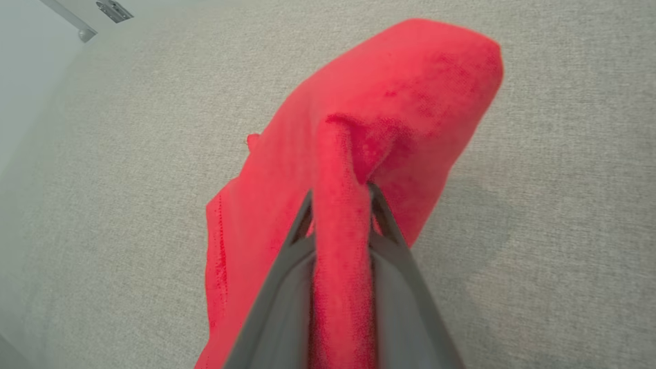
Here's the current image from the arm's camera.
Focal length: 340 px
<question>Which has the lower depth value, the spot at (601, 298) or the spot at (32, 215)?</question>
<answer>the spot at (601, 298)</answer>
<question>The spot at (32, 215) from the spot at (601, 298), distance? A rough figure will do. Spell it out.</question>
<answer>five hundred sixty-five millimetres</answer>
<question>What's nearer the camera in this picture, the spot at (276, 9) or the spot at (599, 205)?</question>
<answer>the spot at (599, 205)</answer>
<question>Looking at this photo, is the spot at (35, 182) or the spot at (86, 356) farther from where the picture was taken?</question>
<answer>the spot at (35, 182)</answer>
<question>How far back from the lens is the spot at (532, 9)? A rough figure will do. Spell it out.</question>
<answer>two hundred twenty-nine millimetres</answer>
